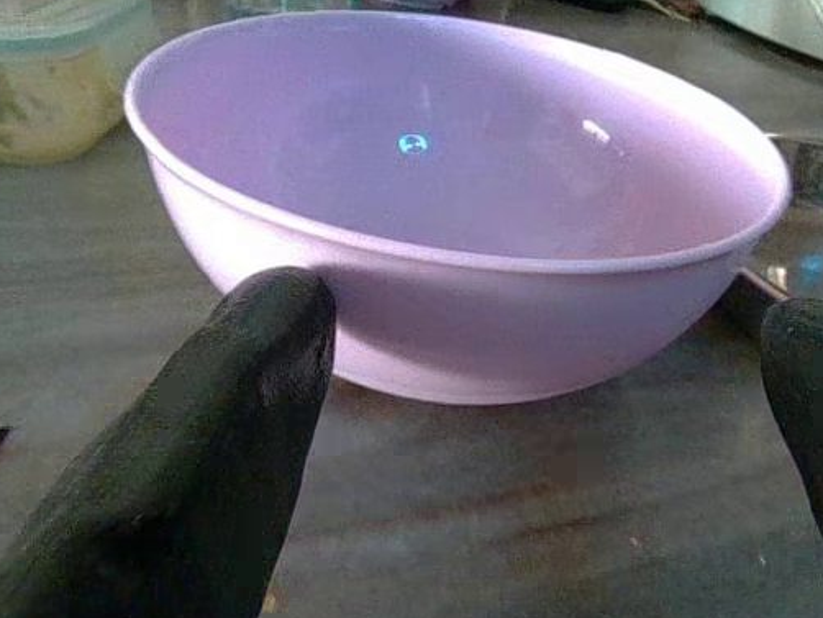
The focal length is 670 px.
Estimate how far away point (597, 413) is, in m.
0.163
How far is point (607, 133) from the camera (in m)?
0.197
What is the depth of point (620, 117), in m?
0.194
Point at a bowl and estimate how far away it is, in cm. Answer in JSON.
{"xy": [518, 205], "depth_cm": 19.5}
